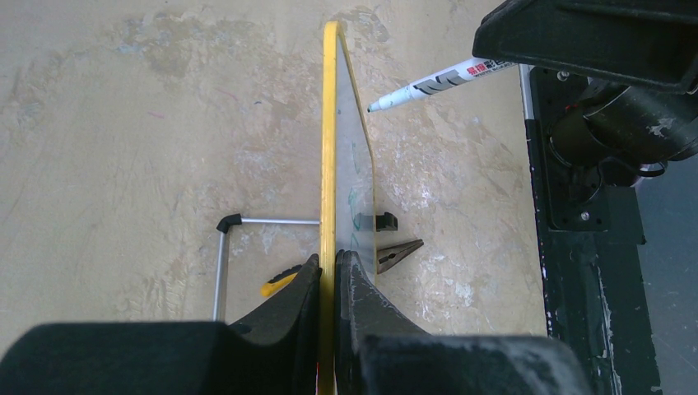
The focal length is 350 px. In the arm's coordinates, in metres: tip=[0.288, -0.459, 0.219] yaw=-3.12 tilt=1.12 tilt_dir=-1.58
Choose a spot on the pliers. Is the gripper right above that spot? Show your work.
Pliers: at (399, 254)
Spot straight below the gripper: (329, 281)
Error right in the picture ≈ 0.068 m
Error up in the picture ≈ 0.027 m
Picture right, in the arm's axes = (cos(yaw), sin(yaw)) = (cos(-3.12), sin(-3.12)) = (-1.000, -0.022)
Picture up, in the arm's axes = (-sin(yaw), cos(yaw)) = (0.022, -1.000)
Move = error right × picture right + error up × picture up = 0.068 × (-1.000, -0.022) + 0.027 × (0.022, -1.000) = (-0.067, -0.028) m
New position = tip + move = (0.288, -0.459) + (-0.067, -0.028) = (0.221, -0.487) m
Distance to move = √((-0.067)² + (-0.028)²) = 0.073 m
Lined up (within 0.02 m)? 0.073 ≥ 0.02, so no
